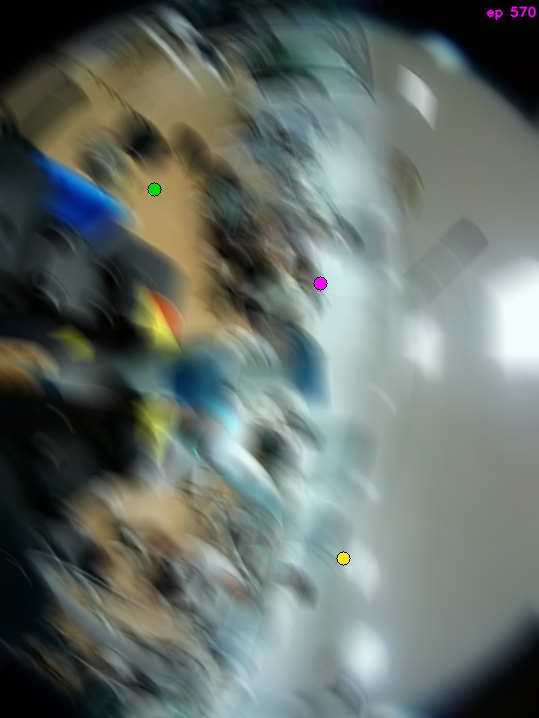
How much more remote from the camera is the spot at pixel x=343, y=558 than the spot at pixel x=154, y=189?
2.50 m
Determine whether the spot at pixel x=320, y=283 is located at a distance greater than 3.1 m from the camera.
Yep
